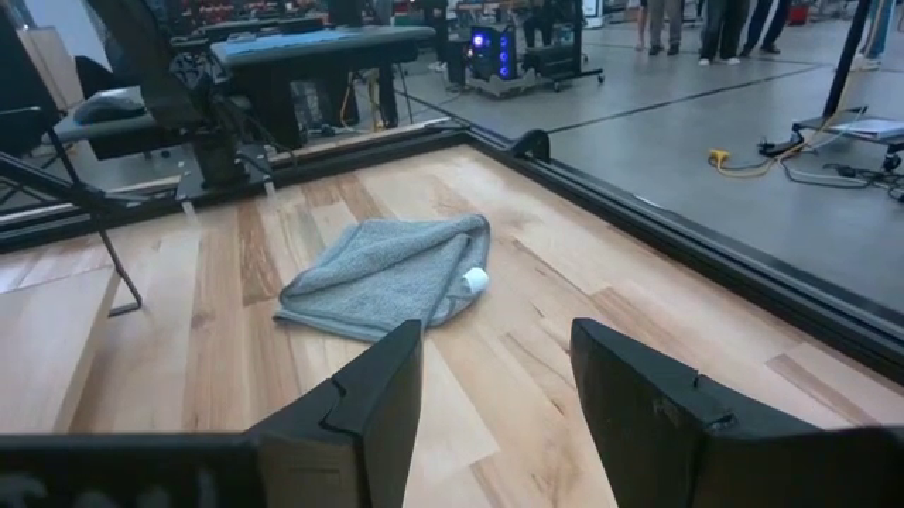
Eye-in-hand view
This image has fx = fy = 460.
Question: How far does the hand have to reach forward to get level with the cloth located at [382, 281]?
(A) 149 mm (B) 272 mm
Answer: B

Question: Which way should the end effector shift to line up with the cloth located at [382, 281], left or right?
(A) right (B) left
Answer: B

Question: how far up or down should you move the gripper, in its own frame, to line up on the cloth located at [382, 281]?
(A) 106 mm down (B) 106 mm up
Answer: A

